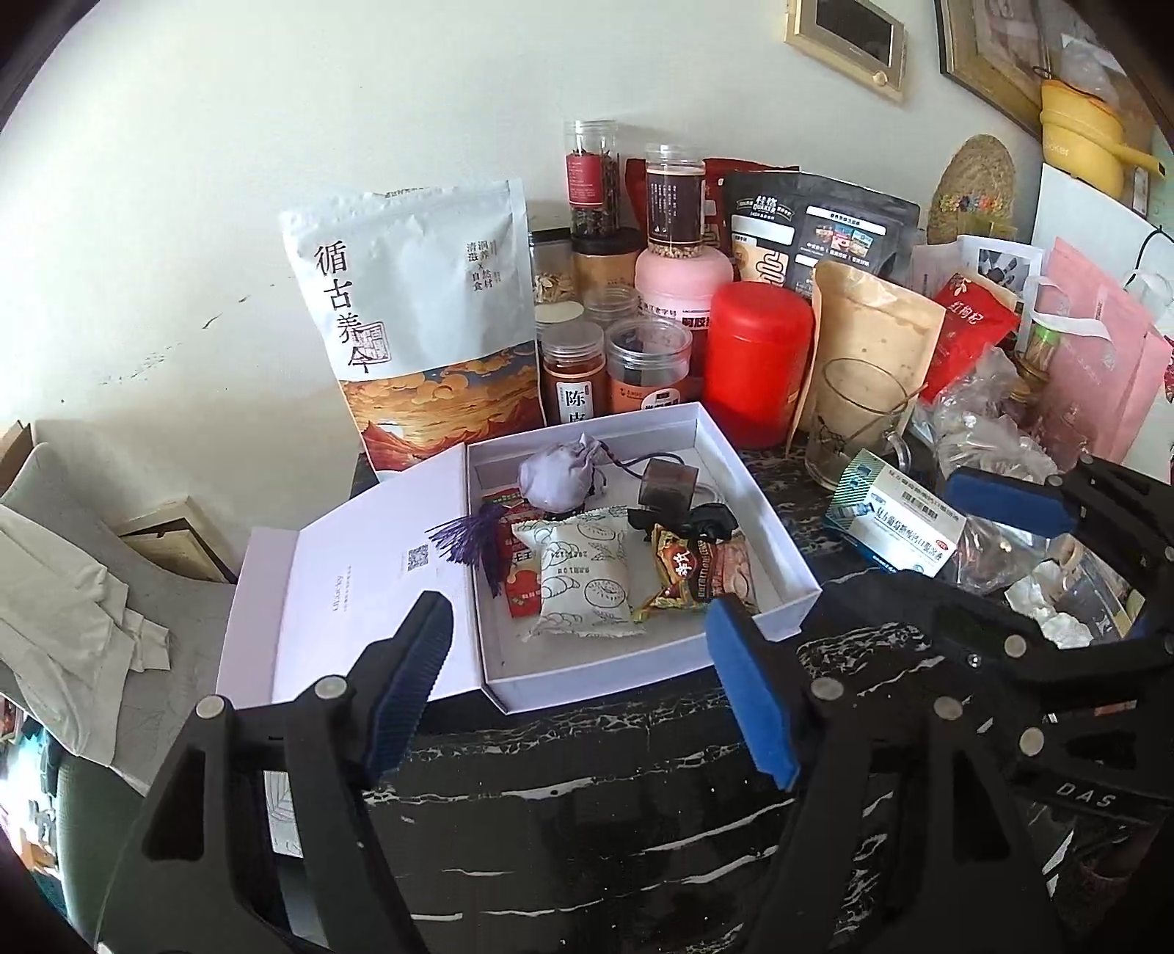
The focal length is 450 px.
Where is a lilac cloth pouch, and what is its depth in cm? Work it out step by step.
Location: (551, 481)
Edges: (521, 494), (597, 465)
Size in the image = sqrt((597 - 521)^2 + (494 - 465)^2) = 81 px
Physical size: about 6.6 cm
Distance from the camera = focal length * physical size / size in the image = 450 * 6.6 / 81 = 36.7 cm
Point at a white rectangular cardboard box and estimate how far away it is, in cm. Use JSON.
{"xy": [771, 544], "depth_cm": 32.3}
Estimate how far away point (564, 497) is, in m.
0.355
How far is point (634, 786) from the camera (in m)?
0.235
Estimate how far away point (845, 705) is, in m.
0.066
